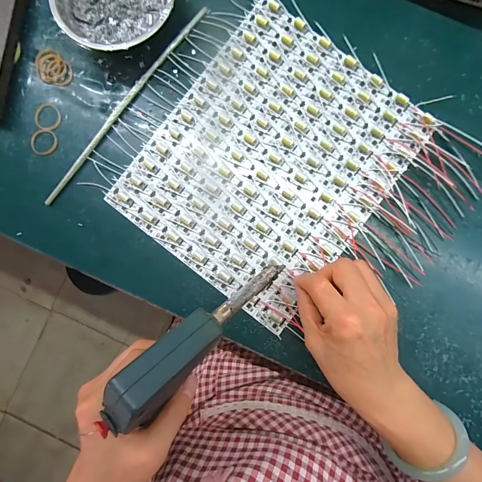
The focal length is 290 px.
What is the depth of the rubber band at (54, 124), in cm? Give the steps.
Opposite edges: (47, 103), (47, 131)
Physical size: about 3.2 cm
Size in the image = 131 - 103 = 28 px
Distance = focal length * physical size / size in the image = 290 * 3.2 / 28 = 33.1 cm
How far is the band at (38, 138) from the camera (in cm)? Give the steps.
Opposite edges: (29, 142), (58, 142)
Physical size: about 3.2 cm
Size in the image = 58 - 29 = 29 px
Distance = focal length * physical size / size in the image = 290 * 3.2 / 29 = 32.0 cm
